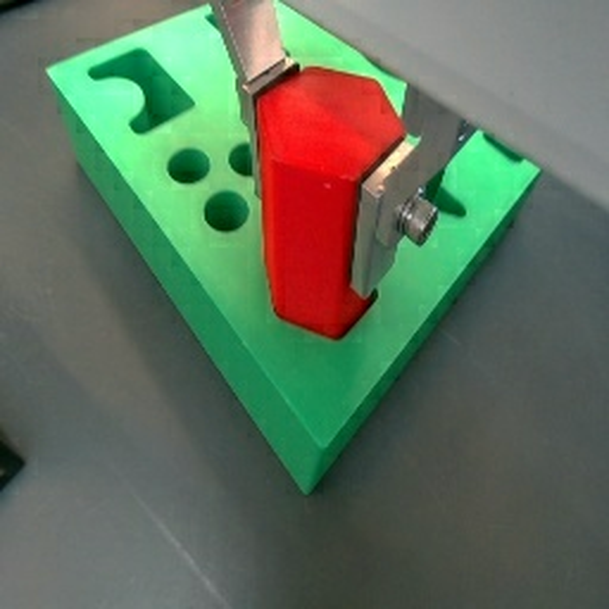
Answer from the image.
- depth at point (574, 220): 11 in
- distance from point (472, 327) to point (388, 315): 4 in
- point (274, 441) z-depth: 6 in
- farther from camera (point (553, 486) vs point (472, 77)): Point (553, 486)
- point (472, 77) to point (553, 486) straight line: 7 in
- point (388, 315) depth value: 6 in
